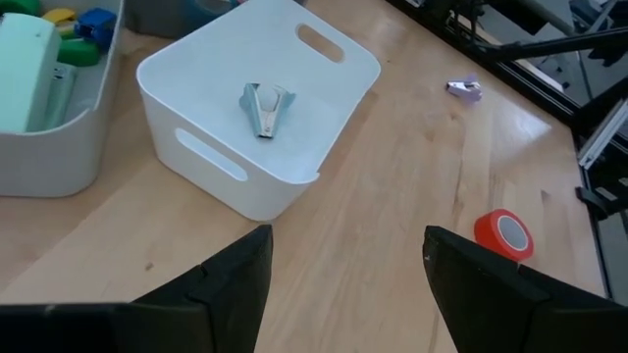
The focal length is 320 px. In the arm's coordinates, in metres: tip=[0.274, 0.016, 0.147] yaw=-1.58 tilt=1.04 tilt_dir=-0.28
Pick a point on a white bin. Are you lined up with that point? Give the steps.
White bin: pixel (256, 172)
Going straight down, the gripper lands at: (243, 325)
Gap right in the picture ≈ -0.020 m (as if seen from straight overhead; perspective puts the point's pixel right of the landing spot)
Gap up in the picture ≈ 0.075 m
Picture right, in the arm's axes = (cos(yaw), sin(yaw)) = (cos(-1.58), sin(-1.58)) = (-0.009, -1.000)
Picture up, in the arm's axes = (-sin(yaw), cos(yaw)) = (1.000, -0.009)
Move = gap right · picture right + gap up · picture up = -0.020 · (-0.009, -1.000) + 0.075 · (1.000, -0.009) = (0.075, 0.019) m
New position = tip + move = (0.274, 0.016) + (0.075, 0.019) = (0.349, 0.035) m
Distance to move = √(0.075² + 0.019²) = 0.077 m
Lined up (within 0.02 m)? 0.077 ≥ 0.02, so no
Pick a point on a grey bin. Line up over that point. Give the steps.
Grey bin: pixel (49, 158)
Going straight down, the gripper lands at: (243, 325)
Gap right in the picture ≈ -0.133 m
Gap up in the picture ≈ 0.066 m
Picture right, in the arm's axes = (cos(yaw), sin(yaw)) = (cos(-1.58), sin(-1.58)) = (-0.009, -1.000)
Picture up, in the arm's axes = (-sin(yaw), cos(yaw)) = (1.000, -0.009)
Move = gap right · picture right + gap up · picture up = -0.133 · (-0.009, -1.000) + 0.066 · (1.000, -0.009) = (0.067, 0.132) m
New position = tip + move = (0.274, 0.016) + (0.067, 0.132) = (0.341, 0.148) m
Distance to move = √(0.067² + 0.132²) = 0.148 m
Lined up before the move (within 0.02 m)? 0.148 ≥ 0.02, so no
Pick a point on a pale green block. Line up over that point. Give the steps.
Pale green block: pixel (29, 34)
Going straight down, the gripper lands at: (243, 325)
Gap right in the picture ≈ -0.181 m
Gap up in the picture ≈ 0.156 m
Picture right, in the arm's axes = (cos(yaw), sin(yaw)) = (cos(-1.58), sin(-1.58)) = (-0.009, -1.000)
Picture up, in the arm's axes = (-sin(yaw), cos(yaw)) = (1.000, -0.009)
Move = gap right · picture right + gap up · picture up = -0.181 · (-0.009, -1.000) + 0.156 · (1.000, -0.009) = (0.158, 0.180) m
New position = tip + move = (0.274, 0.016) + (0.158, 0.180) = (0.432, 0.196) m
Distance to move = √(0.158² + 0.180²) = 0.240 m
Lined up before the move (within 0.02 m)? 0.240 ≥ 0.02, so no
